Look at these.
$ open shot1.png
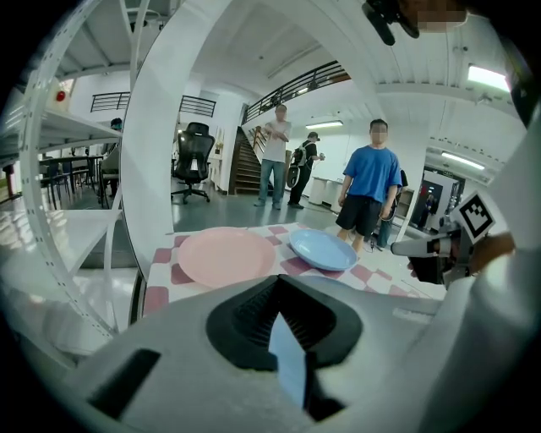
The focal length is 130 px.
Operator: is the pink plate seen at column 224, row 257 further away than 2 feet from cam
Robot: No.
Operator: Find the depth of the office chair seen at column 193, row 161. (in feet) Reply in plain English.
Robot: Seen from the camera, the office chair seen at column 193, row 161 lies at a depth of 5.1 feet.
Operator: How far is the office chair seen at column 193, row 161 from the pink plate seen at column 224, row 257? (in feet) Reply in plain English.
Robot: The estimated distance from the pink plate seen at column 224, row 257 to the office chair seen at column 193, row 161 is 6.0 feet.
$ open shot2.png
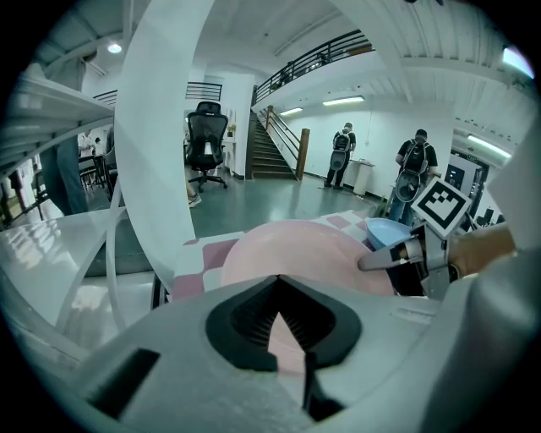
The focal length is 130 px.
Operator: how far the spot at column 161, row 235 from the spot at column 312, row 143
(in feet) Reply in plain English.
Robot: The estimated distance from the spot at column 312, row 143 to the spot at column 161, row 235 is 15.4 feet.
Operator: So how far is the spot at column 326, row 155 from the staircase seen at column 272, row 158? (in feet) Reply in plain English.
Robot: A string stretched from the spot at column 326, row 155 to the staircase seen at column 272, row 158 would measure 5.8 feet.
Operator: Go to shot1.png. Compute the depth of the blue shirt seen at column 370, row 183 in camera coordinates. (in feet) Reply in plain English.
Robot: Relative to the camera, the blue shirt seen at column 370, row 183 sits at a depth of 3.4 feet.
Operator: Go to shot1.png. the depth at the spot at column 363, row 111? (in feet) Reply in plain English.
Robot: The spot at column 363, row 111 sits 7.0 feet from the camera.
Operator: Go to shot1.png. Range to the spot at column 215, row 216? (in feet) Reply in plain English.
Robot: The spot at column 215, row 216 appears at a camera distance of 5.0 feet.
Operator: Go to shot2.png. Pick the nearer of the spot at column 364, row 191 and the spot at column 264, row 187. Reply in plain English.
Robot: Of the spot at column 364, row 191 and the spot at column 264, row 187, the shallower in depth is the spot at column 264, row 187.
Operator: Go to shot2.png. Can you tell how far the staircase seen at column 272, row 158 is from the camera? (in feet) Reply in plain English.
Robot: The camera is separated from the staircase seen at column 272, row 158 by 10.6 feet.
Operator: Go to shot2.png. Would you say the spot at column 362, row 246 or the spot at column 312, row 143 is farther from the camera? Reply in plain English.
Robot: From the camera's viewpoint, the farther of the spot at column 362, row 246 and the spot at column 312, row 143 is the spot at column 312, row 143.
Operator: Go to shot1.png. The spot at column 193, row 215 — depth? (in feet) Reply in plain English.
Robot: The distance between the camera and the spot at column 193, row 215 comes out to 4.6 feet.
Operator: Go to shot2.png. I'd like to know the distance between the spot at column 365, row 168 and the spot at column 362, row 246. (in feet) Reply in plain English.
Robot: Going straight from the spot at column 365, row 168 to the spot at column 362, row 246 covers 10.0 feet.
